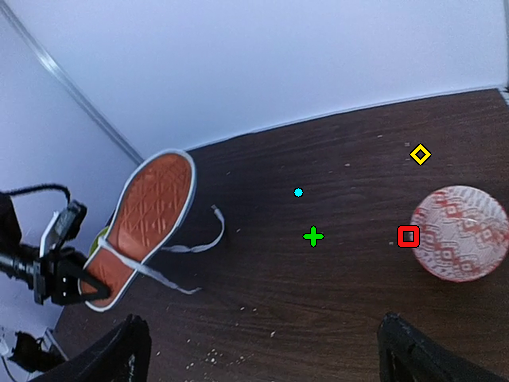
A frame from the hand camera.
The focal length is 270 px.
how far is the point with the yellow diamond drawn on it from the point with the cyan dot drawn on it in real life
22.0 centimetres.
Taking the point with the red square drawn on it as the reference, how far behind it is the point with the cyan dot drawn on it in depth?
15.6 centimetres.
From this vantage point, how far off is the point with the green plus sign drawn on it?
39.4 centimetres.
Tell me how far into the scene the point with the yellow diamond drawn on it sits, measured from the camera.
38.0 centimetres.
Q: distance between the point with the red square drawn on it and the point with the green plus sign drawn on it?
14.1 centimetres.
